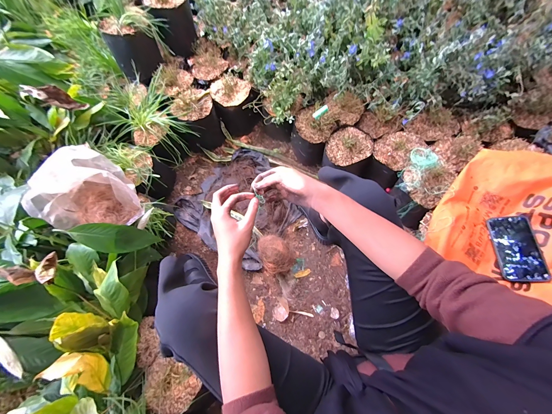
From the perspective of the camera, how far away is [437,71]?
0.720 meters

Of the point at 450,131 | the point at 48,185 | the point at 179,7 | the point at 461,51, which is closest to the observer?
the point at 48,185

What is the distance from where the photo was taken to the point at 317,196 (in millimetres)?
383

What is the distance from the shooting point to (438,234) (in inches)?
22.04

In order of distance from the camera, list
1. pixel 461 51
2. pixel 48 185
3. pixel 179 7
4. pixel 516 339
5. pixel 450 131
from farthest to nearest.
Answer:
pixel 179 7, pixel 450 131, pixel 461 51, pixel 48 185, pixel 516 339

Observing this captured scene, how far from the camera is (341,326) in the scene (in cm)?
71.5

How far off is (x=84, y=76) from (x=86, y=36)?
0.219 metres

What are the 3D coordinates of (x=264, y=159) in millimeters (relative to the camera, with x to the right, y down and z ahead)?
(-46, -187, 933)

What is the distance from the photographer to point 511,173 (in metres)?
0.578

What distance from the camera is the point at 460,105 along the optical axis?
30.90 inches

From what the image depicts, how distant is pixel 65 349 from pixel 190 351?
28.1cm

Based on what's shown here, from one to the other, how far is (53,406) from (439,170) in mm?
1037

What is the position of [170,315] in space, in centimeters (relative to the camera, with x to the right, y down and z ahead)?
(-16.2, 16.7, 36.8)

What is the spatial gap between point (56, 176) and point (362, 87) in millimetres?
907

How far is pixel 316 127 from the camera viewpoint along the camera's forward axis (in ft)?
2.645

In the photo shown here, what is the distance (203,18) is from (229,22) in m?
0.115

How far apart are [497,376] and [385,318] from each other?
0.222 m

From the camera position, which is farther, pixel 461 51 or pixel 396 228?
pixel 461 51

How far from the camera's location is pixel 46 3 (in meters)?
0.895

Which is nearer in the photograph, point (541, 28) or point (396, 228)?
point (396, 228)

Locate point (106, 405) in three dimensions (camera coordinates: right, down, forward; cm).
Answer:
(-38.0, 44.8, 53.7)

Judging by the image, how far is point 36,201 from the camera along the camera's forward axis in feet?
2.053

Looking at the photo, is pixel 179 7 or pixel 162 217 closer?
pixel 162 217
